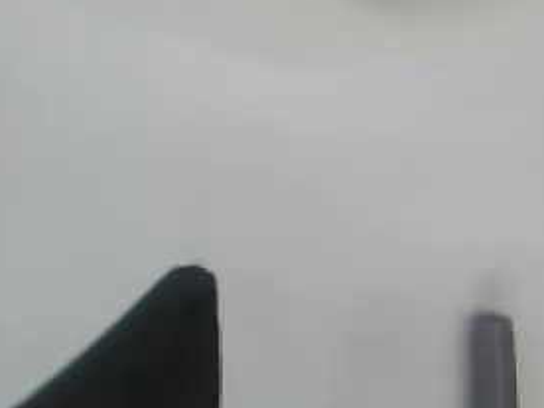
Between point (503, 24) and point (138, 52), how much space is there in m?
0.110

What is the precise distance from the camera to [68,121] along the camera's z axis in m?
0.287

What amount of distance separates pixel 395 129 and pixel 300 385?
78 mm

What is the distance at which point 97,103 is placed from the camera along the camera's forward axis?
28.7cm

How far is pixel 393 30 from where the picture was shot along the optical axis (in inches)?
11.34

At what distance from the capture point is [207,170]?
28.7 cm

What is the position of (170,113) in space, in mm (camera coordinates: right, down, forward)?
(-29, -27, 287)

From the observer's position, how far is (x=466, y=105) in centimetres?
28.8

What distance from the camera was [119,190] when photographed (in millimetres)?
287

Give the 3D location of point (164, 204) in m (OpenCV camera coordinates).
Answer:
(-0.030, 0.000, 0.287)

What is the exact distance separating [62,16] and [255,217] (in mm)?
81

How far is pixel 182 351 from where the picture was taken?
10.5 cm

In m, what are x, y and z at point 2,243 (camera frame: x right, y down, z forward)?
(-0.074, 0.010, 0.287)

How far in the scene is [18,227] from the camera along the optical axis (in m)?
0.287

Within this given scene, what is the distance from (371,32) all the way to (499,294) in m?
0.087

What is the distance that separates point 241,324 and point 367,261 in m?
0.040

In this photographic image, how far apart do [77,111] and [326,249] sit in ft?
0.268

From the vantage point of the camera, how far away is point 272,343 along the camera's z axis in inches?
11.31
